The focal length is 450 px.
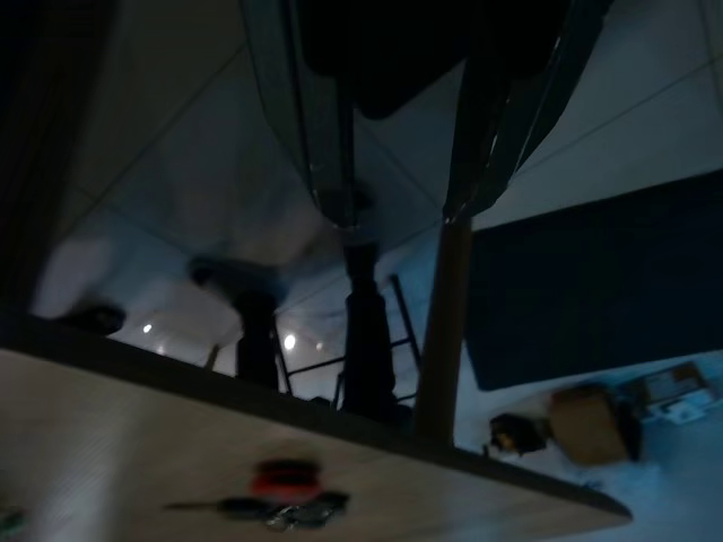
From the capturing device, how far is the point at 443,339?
1.804 ft

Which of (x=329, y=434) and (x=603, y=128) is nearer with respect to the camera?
(x=329, y=434)

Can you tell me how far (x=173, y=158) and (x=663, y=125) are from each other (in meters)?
1.01

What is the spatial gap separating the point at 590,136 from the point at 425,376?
709 mm

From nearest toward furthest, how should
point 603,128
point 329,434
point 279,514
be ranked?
point 329,434
point 279,514
point 603,128

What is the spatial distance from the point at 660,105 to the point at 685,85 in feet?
0.16

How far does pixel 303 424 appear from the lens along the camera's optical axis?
0.699 feet

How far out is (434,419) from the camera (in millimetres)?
495

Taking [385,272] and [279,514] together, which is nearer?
[279,514]

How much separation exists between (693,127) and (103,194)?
1265 millimetres

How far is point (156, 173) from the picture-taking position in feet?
3.11

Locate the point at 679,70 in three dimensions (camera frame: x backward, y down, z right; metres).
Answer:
(-0.848, -0.393, 0.603)

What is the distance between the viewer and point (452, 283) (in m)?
0.60

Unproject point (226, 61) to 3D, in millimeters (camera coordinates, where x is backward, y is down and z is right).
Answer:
(-788, -380, -236)

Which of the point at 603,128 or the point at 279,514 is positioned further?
the point at 603,128

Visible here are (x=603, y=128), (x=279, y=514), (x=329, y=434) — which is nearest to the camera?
(x=329, y=434)

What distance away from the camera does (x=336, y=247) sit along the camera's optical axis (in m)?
1.16

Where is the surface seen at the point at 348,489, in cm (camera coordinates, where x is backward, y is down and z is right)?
(-29.9, 14.0, -0.8)

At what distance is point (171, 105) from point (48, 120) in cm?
60.7

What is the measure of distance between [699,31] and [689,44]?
0.074 feet

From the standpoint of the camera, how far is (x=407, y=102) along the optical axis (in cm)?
85.9

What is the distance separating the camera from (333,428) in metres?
0.23

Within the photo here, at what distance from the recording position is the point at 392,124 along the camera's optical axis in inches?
35.23
